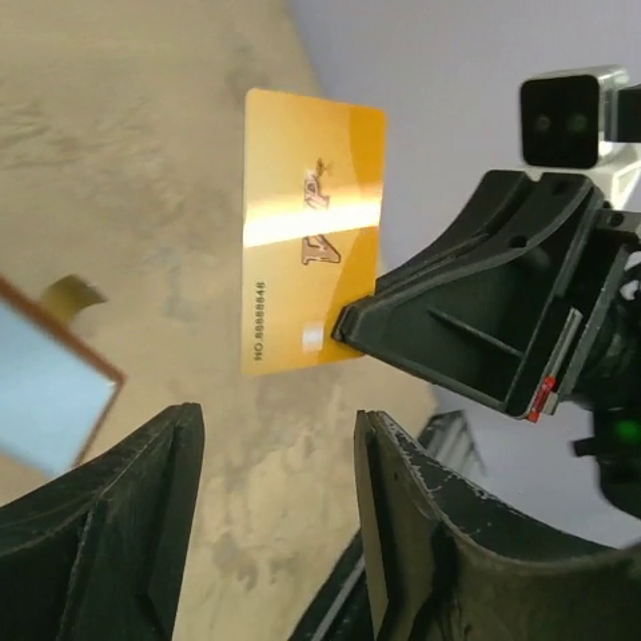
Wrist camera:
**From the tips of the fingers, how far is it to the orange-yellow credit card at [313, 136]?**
That's about 8.4 cm.

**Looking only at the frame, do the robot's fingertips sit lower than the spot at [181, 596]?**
No.

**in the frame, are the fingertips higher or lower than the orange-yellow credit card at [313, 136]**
The fingertips are lower in the frame.

